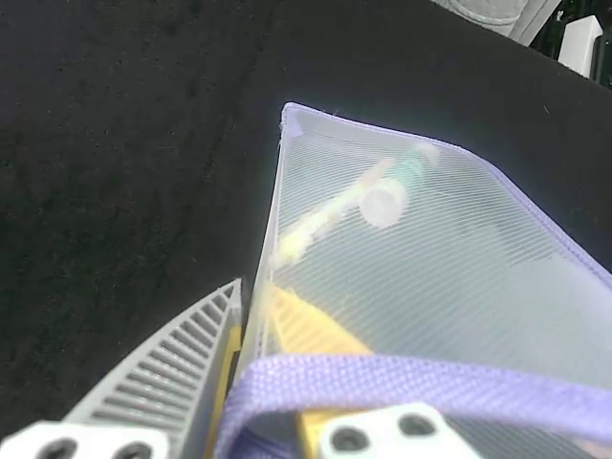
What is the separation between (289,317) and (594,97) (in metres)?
0.322

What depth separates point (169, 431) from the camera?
83mm

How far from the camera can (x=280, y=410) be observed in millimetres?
85

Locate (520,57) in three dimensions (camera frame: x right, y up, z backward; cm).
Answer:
(16.1, 11.9, -31.2)

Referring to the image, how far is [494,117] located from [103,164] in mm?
254

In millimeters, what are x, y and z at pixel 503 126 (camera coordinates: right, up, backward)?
(143, 67, -301)

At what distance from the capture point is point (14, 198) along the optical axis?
24.0cm

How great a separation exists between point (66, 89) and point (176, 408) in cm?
22.7

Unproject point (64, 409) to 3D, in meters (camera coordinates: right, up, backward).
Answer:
(-0.118, -0.095, -0.223)

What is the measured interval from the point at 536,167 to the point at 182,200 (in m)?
0.239

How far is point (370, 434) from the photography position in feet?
0.243

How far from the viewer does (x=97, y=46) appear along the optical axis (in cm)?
26.0

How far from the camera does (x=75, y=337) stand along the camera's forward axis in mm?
229

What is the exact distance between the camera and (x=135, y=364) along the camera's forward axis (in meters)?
0.096

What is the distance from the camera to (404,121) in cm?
28.6

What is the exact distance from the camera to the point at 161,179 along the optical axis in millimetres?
251

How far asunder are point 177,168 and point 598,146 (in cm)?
29.0

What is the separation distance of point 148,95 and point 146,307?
12.4 centimetres
